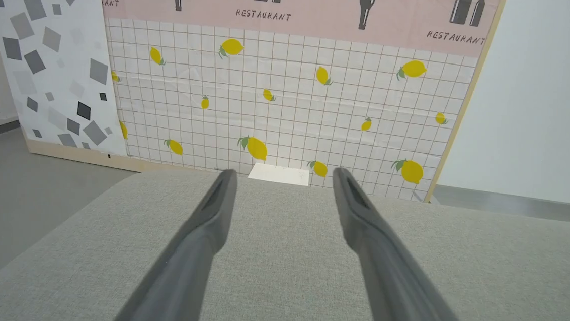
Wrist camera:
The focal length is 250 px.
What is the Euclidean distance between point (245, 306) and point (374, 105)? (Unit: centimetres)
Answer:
Somewhere around 77.1 cm.
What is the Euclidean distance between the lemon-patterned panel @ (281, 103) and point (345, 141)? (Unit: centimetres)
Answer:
Somewhere around 27.0 cm.
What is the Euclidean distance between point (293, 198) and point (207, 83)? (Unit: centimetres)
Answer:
Somewhere around 64.3 cm.
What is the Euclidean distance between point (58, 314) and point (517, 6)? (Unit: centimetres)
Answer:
Somewhere around 137.0 cm.
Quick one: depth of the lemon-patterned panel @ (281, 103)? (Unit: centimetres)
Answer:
Looks like 86.7 cm.
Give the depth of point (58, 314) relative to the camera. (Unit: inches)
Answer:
The depth is 7.9 in.
